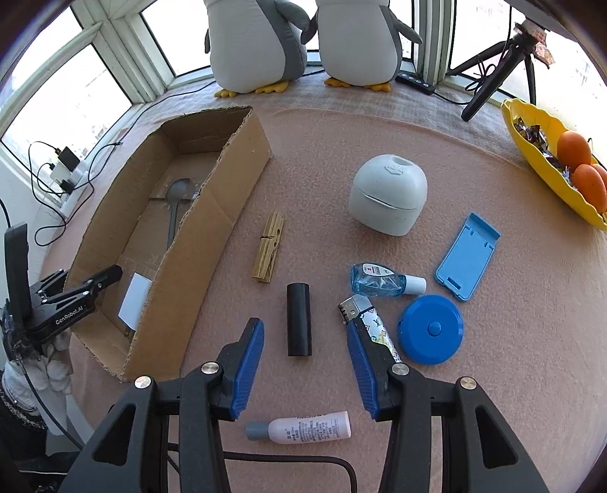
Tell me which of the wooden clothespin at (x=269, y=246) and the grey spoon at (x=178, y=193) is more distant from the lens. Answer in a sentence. Of the pair the wooden clothespin at (x=269, y=246) and the grey spoon at (x=178, y=193), the one farther out is the grey spoon.
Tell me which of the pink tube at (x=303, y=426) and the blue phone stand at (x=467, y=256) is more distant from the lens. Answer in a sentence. Of the pair the pink tube at (x=303, y=426) and the blue phone stand at (x=467, y=256), the one farther out is the blue phone stand.
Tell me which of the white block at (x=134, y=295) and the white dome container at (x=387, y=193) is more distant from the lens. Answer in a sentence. Of the pair the white block at (x=134, y=295) and the white dome container at (x=387, y=193), the one farther out is the white block.
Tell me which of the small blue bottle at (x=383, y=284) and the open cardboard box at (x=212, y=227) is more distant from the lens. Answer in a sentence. Of the pair the small blue bottle at (x=383, y=284) and the open cardboard box at (x=212, y=227), the one farther out is the open cardboard box.
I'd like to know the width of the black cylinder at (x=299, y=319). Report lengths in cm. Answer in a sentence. The estimated width of the black cylinder at (x=299, y=319) is 1.6 centimetres.
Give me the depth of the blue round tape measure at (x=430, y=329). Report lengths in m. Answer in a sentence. The depth of the blue round tape measure at (x=430, y=329) is 0.138 metres.
